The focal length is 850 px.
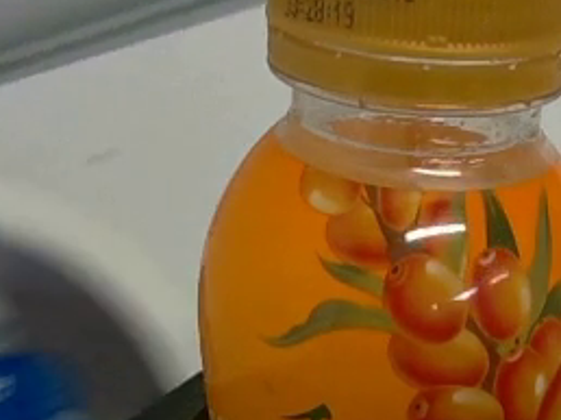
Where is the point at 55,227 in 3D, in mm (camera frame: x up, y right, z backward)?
(-7, -77, -316)

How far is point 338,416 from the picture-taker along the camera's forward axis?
4.03 inches

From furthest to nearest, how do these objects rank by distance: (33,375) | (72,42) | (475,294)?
(72,42) > (33,375) > (475,294)

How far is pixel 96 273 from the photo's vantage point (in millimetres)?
303

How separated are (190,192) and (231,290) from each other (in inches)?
20.36

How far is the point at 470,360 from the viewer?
98mm

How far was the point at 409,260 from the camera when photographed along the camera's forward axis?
0.097 meters

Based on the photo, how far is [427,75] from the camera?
0.309 feet

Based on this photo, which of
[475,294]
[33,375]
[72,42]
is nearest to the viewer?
[475,294]

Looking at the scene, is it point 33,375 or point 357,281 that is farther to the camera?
point 33,375

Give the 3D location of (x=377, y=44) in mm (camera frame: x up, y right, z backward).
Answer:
(18, 11, -95)

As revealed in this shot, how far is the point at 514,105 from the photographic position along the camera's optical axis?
0.098 metres

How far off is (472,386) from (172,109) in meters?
0.568

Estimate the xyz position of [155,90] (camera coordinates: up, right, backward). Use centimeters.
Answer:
(8.6, -8.8, -66.1)

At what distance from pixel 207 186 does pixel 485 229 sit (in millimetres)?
528

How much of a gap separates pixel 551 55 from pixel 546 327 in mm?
33

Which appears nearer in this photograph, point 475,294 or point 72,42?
point 475,294

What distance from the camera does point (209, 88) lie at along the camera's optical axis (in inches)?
25.52

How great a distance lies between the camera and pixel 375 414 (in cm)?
10.1

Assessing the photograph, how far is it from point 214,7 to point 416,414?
606mm

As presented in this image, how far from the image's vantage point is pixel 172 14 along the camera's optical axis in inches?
27.06

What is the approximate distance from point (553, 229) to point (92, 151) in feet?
1.912
